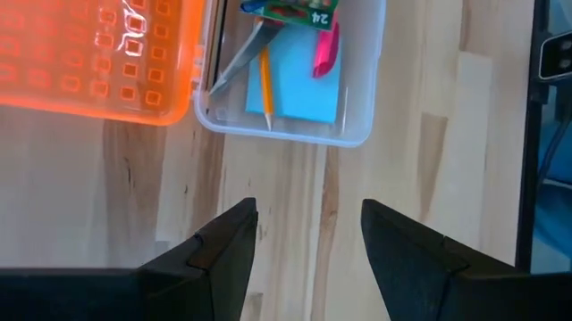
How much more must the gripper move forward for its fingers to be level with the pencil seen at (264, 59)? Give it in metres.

roughly 0.148 metres

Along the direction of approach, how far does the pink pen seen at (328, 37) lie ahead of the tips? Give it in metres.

roughly 0.164 metres

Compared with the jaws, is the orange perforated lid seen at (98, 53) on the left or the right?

left

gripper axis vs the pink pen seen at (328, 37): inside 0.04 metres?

nope

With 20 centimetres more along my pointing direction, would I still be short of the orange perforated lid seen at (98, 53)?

nope

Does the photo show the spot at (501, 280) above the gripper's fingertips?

nope

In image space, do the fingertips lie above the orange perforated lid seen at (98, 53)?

nope

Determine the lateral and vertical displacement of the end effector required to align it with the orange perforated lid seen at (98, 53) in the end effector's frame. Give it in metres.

left by 0.148 metres and up by 0.059 metres

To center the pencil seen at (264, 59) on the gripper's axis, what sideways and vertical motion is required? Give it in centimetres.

left by 2.9 centimetres and up by 5.5 centimetres

